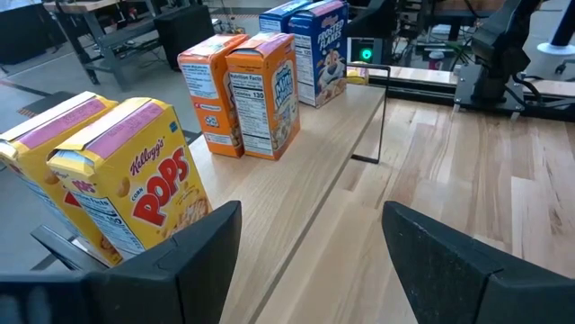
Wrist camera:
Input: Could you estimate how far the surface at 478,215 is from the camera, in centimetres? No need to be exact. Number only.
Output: 42
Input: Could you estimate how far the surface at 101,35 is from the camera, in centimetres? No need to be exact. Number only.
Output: 297
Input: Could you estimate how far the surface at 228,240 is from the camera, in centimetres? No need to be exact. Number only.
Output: 9
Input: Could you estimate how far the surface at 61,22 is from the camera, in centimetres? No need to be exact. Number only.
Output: 303
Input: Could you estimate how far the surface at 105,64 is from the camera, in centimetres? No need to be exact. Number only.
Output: 331
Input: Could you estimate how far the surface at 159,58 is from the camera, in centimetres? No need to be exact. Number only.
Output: 374
